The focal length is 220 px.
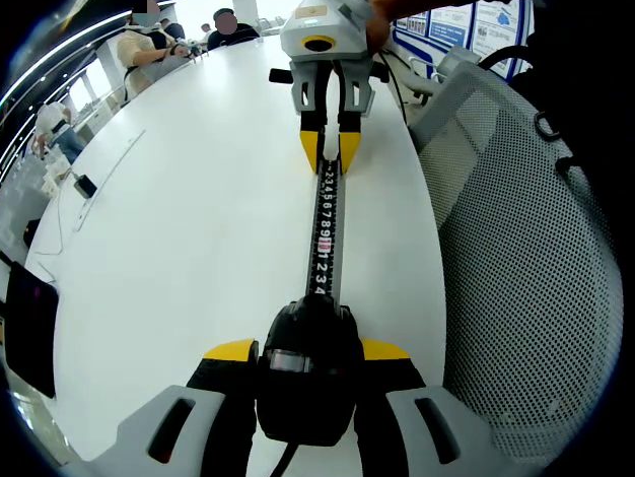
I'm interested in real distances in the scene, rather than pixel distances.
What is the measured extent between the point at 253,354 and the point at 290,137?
282mm

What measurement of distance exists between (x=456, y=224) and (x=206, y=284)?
0.922 ft

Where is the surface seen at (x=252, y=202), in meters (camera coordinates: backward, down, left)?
(-0.228, -0.040, 0.072)

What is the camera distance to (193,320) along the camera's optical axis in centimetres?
16.7

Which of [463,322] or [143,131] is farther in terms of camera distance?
[143,131]

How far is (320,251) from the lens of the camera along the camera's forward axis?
193 mm

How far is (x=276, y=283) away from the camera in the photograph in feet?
0.609

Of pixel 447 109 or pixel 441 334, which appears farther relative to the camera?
pixel 447 109

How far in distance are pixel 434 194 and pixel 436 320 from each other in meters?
0.169

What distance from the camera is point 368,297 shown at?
17.8cm

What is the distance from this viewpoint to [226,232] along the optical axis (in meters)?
0.210

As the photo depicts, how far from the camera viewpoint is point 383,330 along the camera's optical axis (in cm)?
16.4

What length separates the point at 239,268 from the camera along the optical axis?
19.2 centimetres

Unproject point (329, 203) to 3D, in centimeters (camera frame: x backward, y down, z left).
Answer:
(-21.7, -3.6, -1.2)

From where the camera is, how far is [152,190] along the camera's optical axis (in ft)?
0.822

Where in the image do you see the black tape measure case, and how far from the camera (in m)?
(305, 396), 0.069 m

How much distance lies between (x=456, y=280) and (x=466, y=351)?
80 millimetres

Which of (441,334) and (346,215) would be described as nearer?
(441,334)
